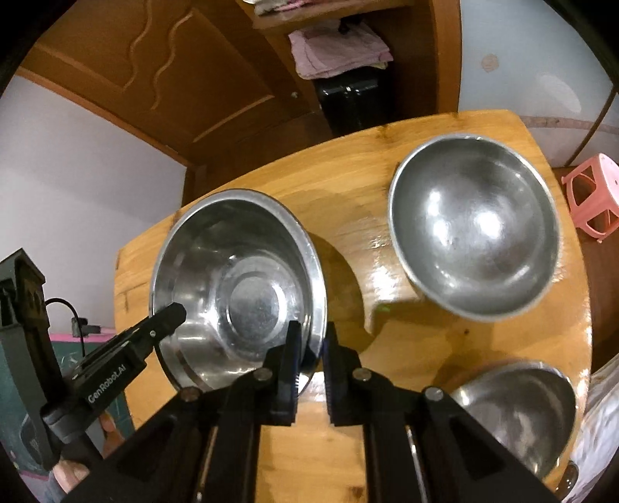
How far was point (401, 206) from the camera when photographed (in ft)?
0.400

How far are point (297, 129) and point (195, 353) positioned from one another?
1199mm

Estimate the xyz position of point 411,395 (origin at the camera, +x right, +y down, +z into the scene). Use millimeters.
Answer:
(37, 47, 71)

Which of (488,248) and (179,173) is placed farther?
(179,173)

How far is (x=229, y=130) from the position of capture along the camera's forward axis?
43.66 inches

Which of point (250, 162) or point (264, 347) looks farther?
point (250, 162)

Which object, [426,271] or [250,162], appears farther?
[250,162]

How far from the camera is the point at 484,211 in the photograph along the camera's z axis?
4.57 inches

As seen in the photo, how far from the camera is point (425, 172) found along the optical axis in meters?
0.119

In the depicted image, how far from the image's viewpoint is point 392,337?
16.1 cm

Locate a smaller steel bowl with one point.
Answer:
(515, 410)

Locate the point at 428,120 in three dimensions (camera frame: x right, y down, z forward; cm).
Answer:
(11.4, -14.1, 17.4)

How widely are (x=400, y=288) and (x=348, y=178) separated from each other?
0.339ft

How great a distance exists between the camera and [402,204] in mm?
122

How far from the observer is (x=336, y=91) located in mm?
562

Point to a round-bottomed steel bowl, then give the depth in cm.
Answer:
[474,240], 12.3 cm

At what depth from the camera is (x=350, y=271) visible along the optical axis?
182 mm

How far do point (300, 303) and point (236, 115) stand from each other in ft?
4.069

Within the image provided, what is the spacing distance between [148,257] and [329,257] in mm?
287
